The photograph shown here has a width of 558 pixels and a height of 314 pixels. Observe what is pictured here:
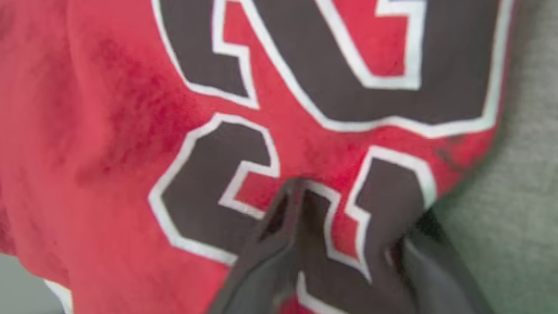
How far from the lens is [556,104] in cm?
5.8

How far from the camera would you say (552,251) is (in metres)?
0.061

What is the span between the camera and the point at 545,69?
0.058 metres

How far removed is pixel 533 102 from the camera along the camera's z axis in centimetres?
6.0
